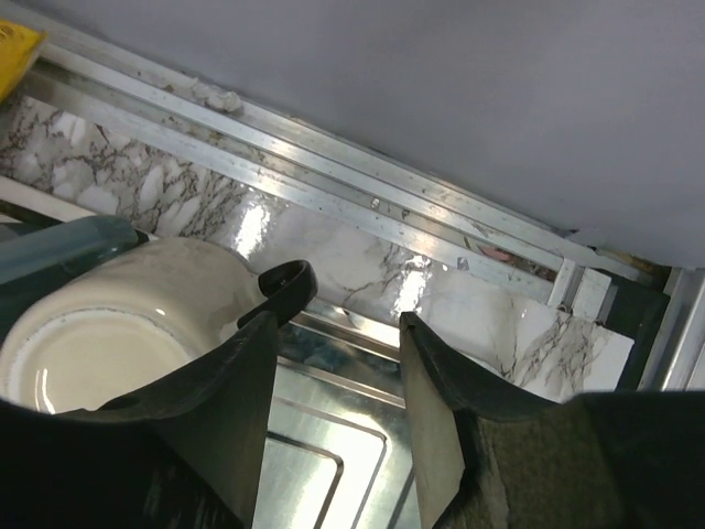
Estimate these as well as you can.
**Question:** Tell me the distance between the camera and the cream mug.
(A) 15 centimetres
(B) 9 centimetres
(C) 25 centimetres
**Answer:** (A) 15 centimetres

**Question:** Does the end effector have to travel left to line up with the cream mug?
(A) Yes
(B) No
**Answer:** (A) Yes

**Question:** What lateral offset do the fingertips have to make up to be aligned with the dark handle?
(A) left: 2 centimetres
(B) right: 2 centimetres
**Answer:** (A) left: 2 centimetres

